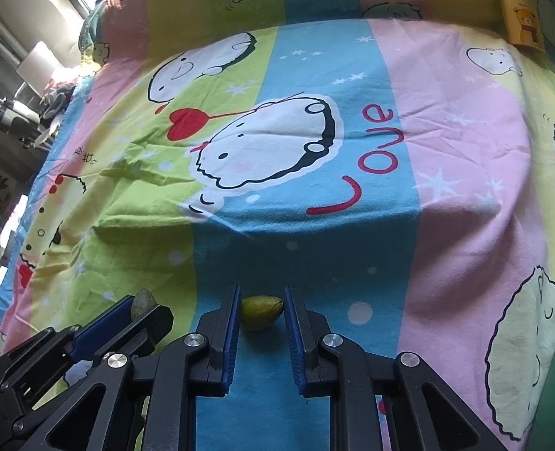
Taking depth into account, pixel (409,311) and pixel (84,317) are 21 cm apart.
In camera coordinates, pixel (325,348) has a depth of 8 cm.
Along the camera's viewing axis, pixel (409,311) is 11 cm out.
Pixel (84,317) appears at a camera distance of 14 cm.
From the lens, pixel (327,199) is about 12 cm away.
